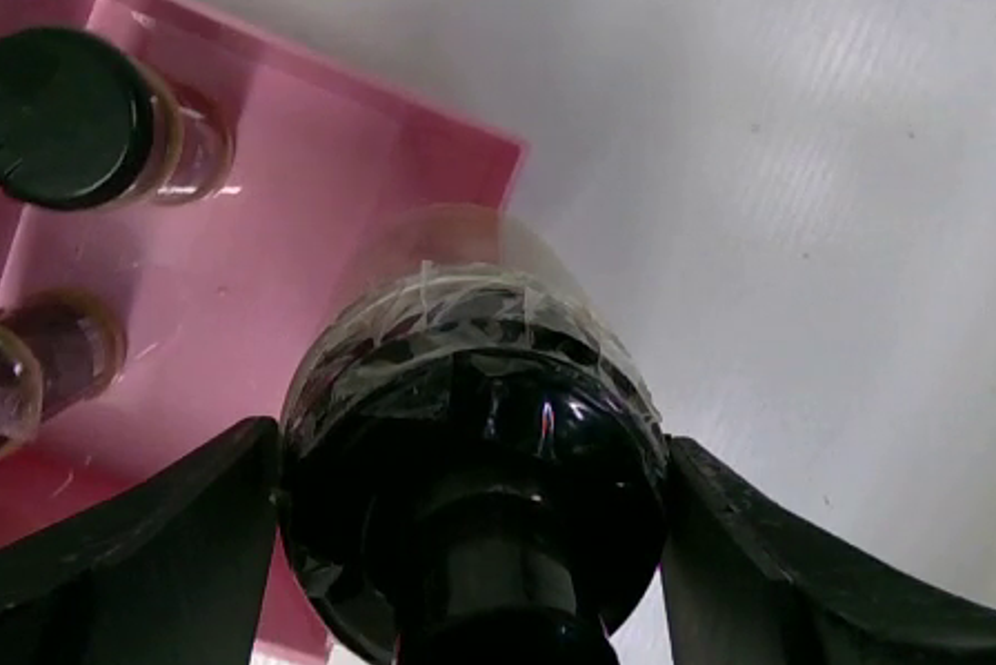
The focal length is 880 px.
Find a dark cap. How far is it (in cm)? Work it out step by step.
Pixel: (54, 101)
Edges: (57, 27), (57, 207)
Size in the image = 207 − 27 = 180 px
Real size ≈ 4.0 cm
Depth = focal length × real size / size in the image = 880 × 4.0 / 180 = 19.6 cm
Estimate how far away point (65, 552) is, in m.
0.087
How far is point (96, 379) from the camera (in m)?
0.286
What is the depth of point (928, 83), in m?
0.328
